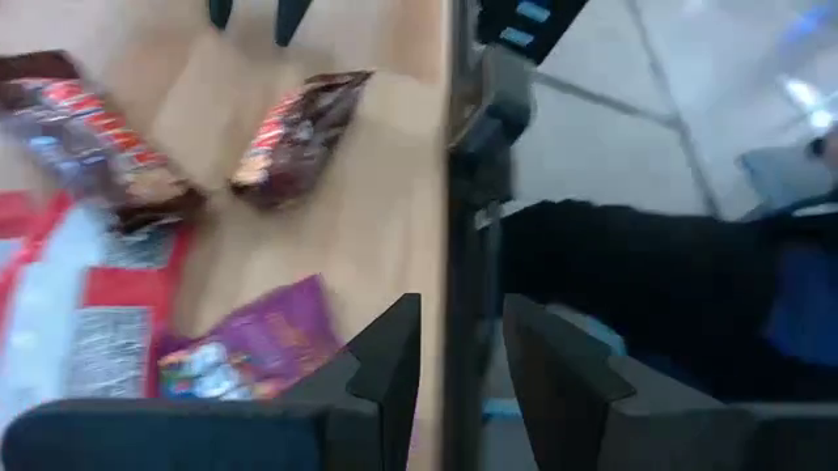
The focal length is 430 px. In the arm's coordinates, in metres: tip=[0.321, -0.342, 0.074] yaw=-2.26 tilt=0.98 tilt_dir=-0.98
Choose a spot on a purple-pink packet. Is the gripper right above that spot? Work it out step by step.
Purple-pink packet: pixel (249, 352)
Spot straight below the gripper: (373, 383)
Offset right in the image ≈ -0.049 m
Offset up in the image ≈ 0.003 m
Image right, in the arm's axes = (cos(yaw), sin(yaw)) = (cos(-2.26), sin(-2.26)) = (-0.636, -0.772)
Image up, in the arm's axes = (-sin(yaw), cos(yaw)) = (0.772, -0.636)
Move = offset right · image right + offset up · image up = -0.049 · (-0.636, -0.772) + 0.003 · (0.772, -0.636) = (0.033, 0.036) m
Target = tip + move = (0.321, -0.342) + (0.033, 0.036) = (0.354, -0.306) m
Distance to move = √(0.033² + 0.036²) = 0.049 m
Lined up (within 0.02 m)? 0.049 ≥ 0.02, so no
